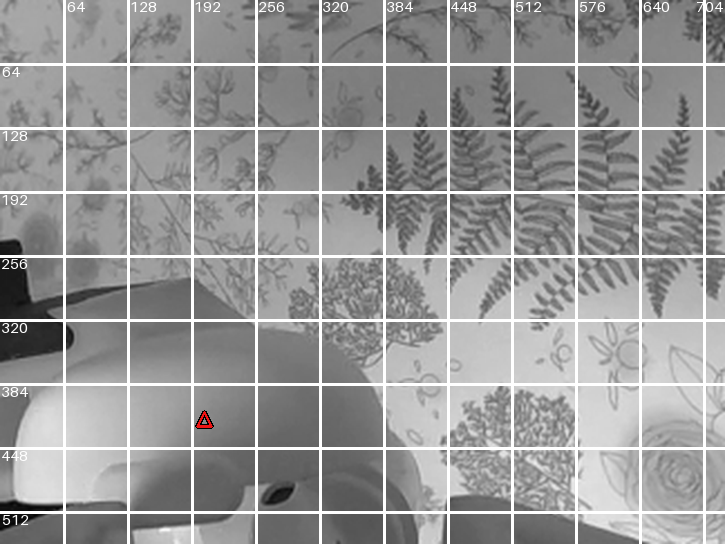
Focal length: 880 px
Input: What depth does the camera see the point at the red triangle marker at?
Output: Its depth is about 11.7 centimetres.
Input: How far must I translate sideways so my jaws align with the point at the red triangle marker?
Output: Estimate: 1.1 centimetres to the left.
